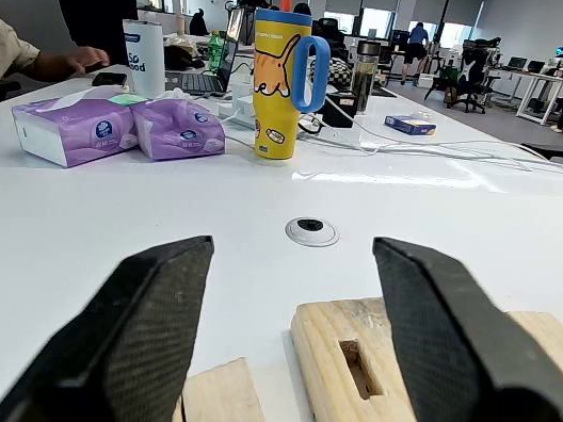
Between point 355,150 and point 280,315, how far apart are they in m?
0.47

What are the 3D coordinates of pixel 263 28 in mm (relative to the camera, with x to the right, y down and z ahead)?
(-25, -260, 471)

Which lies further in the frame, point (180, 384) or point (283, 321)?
point (283, 321)

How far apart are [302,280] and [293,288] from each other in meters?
0.01

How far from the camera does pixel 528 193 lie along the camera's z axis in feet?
1.67

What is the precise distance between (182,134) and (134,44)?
0.44 m

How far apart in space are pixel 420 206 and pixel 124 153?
43.9cm

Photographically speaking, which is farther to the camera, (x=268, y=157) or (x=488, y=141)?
(x=488, y=141)

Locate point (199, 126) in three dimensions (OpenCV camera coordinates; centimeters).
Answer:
(-12.7, -13.2, 51.3)

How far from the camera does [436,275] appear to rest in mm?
67

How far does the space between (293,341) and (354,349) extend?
1.71 inches

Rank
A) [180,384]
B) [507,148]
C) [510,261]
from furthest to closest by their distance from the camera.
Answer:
[507,148]
[510,261]
[180,384]

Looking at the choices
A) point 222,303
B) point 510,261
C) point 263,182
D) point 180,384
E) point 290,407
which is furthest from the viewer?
point 263,182

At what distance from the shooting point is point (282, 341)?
216mm

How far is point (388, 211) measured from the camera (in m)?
0.41

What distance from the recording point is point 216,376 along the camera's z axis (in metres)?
0.19

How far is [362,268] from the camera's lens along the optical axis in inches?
11.82

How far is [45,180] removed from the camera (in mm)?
396

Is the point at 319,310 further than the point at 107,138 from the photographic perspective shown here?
No

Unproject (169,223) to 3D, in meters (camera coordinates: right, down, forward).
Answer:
(-0.117, 0.013, 0.338)

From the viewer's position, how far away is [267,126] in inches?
20.94

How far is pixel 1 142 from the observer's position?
0.49m

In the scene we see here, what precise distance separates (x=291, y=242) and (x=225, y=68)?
3.049ft
